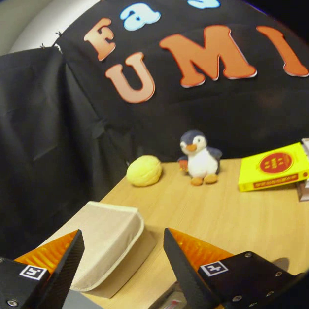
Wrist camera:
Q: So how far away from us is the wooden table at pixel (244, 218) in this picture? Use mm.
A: 395 millimetres
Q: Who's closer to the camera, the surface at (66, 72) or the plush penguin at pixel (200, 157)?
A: The plush penguin at pixel (200, 157)
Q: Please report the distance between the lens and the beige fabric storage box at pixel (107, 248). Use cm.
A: 25.3 centimetres
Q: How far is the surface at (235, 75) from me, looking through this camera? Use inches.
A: 22.0 inches
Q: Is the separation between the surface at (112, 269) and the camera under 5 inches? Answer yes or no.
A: No
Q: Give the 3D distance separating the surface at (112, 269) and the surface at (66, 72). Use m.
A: 1.355 metres
